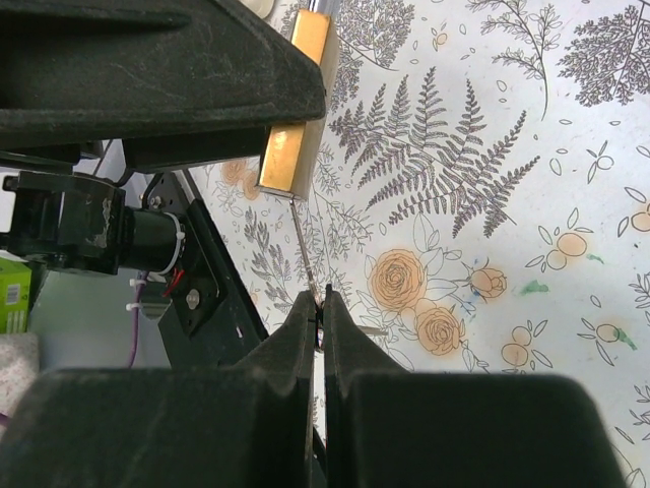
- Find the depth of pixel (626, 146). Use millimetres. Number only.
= 184
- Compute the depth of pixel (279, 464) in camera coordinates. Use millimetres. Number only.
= 51
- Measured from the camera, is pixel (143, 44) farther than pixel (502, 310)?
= No
